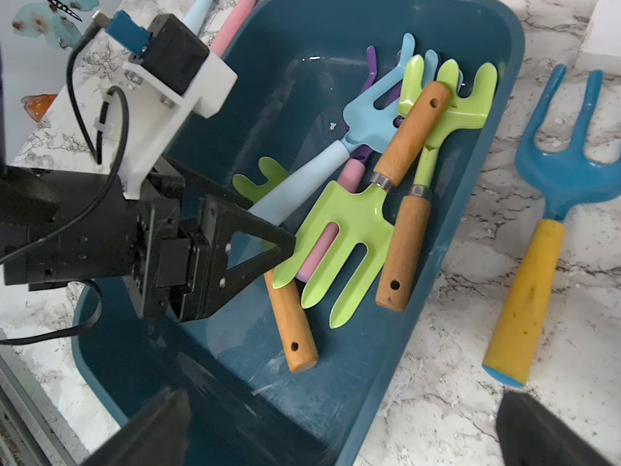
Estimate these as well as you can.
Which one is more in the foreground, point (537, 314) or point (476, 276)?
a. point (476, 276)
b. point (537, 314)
b
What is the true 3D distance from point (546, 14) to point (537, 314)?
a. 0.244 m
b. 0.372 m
a
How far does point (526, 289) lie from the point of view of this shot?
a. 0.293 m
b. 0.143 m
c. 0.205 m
c
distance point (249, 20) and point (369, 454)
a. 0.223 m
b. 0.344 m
b
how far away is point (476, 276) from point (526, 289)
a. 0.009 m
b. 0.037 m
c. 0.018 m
b
